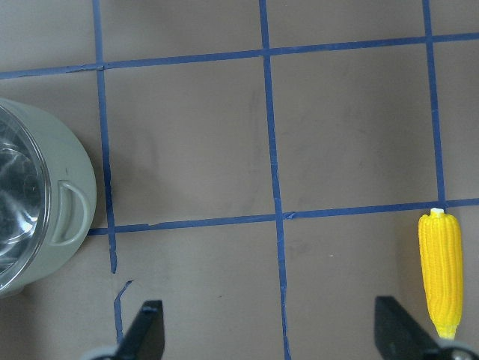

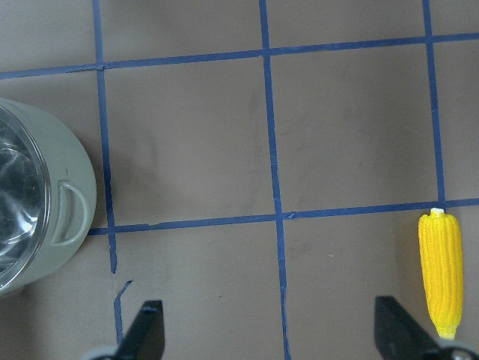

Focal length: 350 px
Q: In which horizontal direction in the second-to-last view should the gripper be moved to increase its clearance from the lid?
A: right
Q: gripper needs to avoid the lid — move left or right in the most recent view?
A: right
